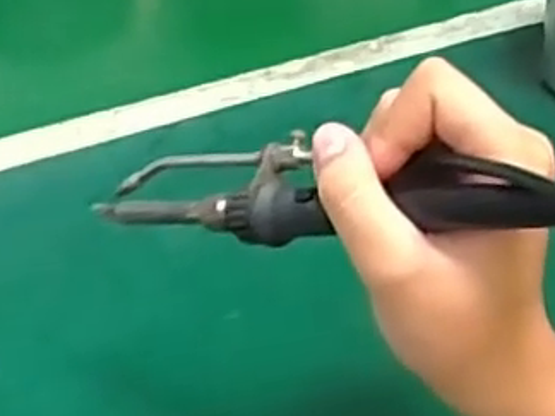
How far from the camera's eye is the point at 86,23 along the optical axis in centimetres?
84.6

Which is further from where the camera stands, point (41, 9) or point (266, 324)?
point (41, 9)

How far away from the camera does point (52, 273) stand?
50.1 centimetres

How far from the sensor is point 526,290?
0.309 meters

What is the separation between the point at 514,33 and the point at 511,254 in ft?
1.363

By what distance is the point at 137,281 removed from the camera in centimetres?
49.6

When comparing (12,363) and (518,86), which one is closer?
(12,363)

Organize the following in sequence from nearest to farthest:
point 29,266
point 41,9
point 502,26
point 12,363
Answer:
point 12,363, point 29,266, point 502,26, point 41,9

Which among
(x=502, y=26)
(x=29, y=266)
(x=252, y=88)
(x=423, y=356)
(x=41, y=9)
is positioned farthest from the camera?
(x=41, y=9)

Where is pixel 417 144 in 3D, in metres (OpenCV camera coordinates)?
(0.041, -0.019, 0.305)

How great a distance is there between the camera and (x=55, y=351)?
0.461 meters

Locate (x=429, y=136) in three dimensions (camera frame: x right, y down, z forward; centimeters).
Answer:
(4.4, -2.1, 30.4)

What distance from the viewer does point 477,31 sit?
0.703 meters

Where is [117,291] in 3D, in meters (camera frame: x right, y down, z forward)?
(-0.071, 0.038, 0.491)

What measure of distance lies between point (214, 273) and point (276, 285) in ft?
0.108

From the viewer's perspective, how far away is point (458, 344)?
0.305 meters

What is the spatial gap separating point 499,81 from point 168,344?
33.6 cm

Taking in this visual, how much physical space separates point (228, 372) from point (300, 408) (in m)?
0.037

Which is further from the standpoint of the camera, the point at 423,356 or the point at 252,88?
the point at 252,88

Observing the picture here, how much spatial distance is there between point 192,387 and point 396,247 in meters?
0.169

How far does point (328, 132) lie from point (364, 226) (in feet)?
0.113

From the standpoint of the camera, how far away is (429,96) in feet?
0.978

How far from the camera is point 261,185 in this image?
0.339 m
